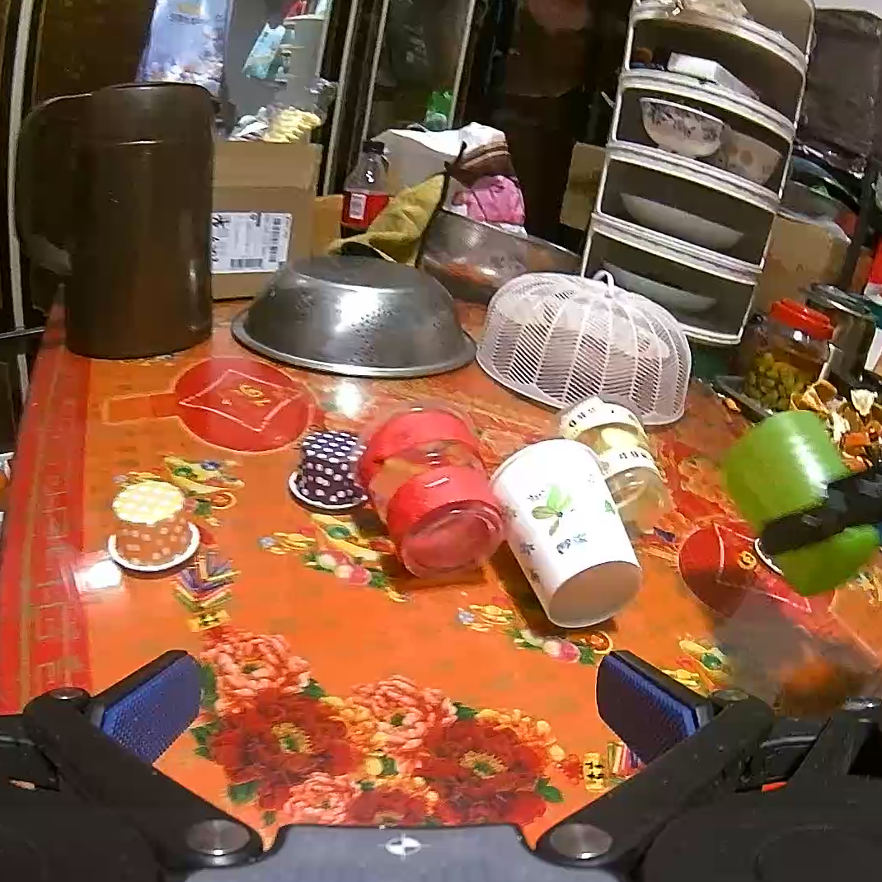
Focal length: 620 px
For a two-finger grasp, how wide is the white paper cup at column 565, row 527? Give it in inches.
Roughly 2.2 inches
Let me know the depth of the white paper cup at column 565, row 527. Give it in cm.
Roughly 28.0 centimetres
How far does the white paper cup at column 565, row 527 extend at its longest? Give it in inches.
Roughly 3.8 inches
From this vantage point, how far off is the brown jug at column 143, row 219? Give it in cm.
Roughly 45.5 centimetres
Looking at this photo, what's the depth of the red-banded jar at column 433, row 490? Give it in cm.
Roughly 28.8 centimetres
